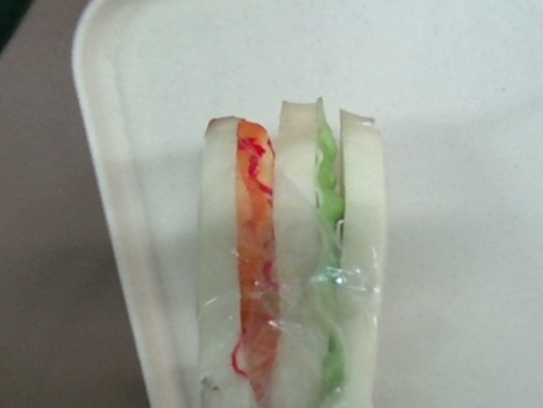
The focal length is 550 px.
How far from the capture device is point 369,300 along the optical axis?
12.9cm

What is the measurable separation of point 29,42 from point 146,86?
0.051m

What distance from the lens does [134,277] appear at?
240 mm

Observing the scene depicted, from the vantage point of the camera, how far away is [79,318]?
9.90 inches

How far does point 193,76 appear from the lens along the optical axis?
0.733 feet

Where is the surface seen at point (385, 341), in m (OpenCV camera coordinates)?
(0.048, 0.057, 0.224)

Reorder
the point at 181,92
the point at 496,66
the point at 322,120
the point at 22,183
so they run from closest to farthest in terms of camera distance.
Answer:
1. the point at 322,120
2. the point at 496,66
3. the point at 181,92
4. the point at 22,183

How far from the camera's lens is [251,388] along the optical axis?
0.121m

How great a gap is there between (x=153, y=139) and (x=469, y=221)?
5.12 inches

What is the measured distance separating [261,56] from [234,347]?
5.03 inches

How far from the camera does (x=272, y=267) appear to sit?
13.2 cm

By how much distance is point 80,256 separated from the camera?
0.810ft

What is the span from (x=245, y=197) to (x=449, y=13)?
0.388 feet

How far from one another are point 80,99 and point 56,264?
7.2cm

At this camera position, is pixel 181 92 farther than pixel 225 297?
Yes

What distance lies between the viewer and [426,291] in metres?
0.218

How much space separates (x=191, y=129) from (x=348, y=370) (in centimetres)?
13.3

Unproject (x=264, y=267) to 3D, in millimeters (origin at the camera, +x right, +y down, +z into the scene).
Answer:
(-1, 15, 132)

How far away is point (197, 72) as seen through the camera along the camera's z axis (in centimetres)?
22.3

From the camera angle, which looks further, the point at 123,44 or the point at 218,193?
the point at 123,44

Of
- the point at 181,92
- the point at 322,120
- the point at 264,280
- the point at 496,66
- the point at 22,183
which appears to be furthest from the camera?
the point at 22,183

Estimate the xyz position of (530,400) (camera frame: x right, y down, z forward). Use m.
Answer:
(0.109, 0.083, 0.217)

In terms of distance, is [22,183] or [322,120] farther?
[22,183]
